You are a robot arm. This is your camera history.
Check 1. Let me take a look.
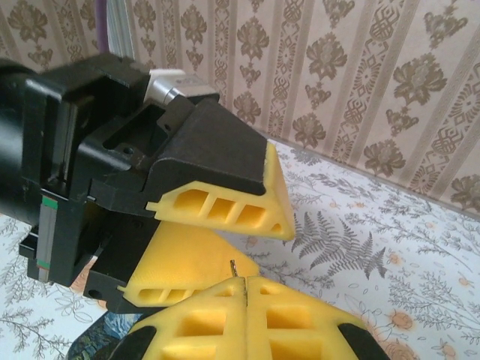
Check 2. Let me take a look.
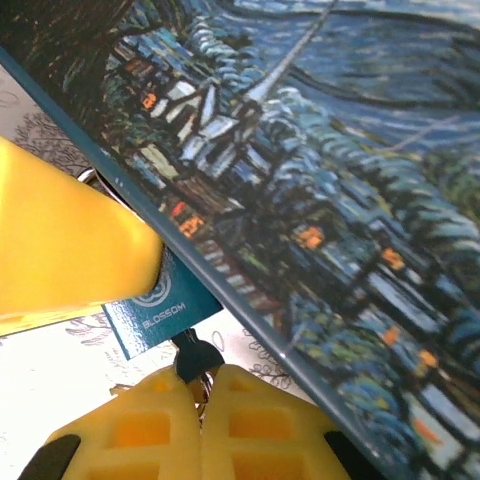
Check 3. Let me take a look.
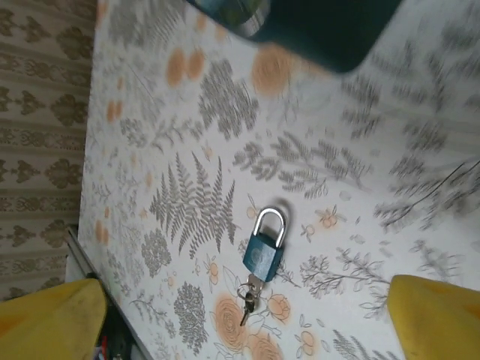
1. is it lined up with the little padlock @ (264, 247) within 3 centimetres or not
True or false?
false
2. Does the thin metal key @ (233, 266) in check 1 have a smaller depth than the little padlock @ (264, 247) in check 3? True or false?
true
